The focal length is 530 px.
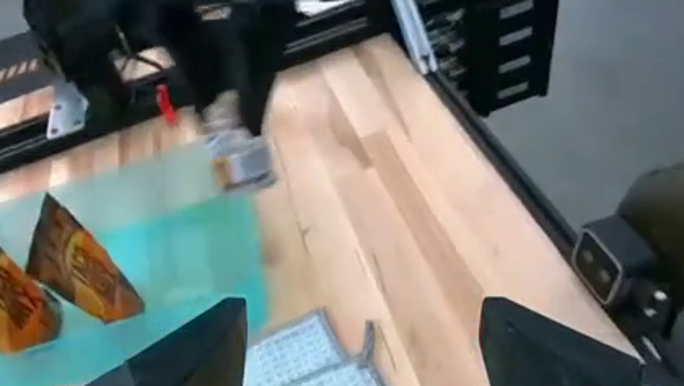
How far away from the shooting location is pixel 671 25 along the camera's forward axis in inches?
77.03

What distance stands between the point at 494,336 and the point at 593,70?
2.003 m

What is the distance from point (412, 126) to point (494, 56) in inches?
10.37

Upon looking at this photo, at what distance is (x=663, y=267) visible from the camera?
33.7 centimetres

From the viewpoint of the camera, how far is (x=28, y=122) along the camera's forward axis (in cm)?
68.3

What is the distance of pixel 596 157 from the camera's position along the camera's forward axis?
62.88 inches

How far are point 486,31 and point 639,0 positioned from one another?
1.749m

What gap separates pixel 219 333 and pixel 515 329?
0.050 m

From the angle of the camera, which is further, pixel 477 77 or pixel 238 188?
pixel 477 77

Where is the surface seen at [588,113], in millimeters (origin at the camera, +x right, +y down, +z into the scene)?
(784, -252, 1732)

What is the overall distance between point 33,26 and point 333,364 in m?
0.479

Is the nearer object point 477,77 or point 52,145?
point 52,145

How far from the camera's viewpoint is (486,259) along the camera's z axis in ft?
1.390

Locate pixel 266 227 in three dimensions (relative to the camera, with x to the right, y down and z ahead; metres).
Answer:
(-0.072, 0.033, 0.495)

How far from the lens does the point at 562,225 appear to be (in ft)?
1.411

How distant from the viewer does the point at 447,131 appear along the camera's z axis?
538 mm

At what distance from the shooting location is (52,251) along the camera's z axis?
1.218 feet

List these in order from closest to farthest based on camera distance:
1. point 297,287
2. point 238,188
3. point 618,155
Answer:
point 238,188 → point 297,287 → point 618,155

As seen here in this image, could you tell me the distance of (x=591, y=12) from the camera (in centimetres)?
210.7

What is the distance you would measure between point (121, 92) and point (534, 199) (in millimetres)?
499

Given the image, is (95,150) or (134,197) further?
(95,150)

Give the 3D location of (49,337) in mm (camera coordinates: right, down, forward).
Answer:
(-255, 126, 440)

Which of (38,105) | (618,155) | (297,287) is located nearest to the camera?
(297,287)
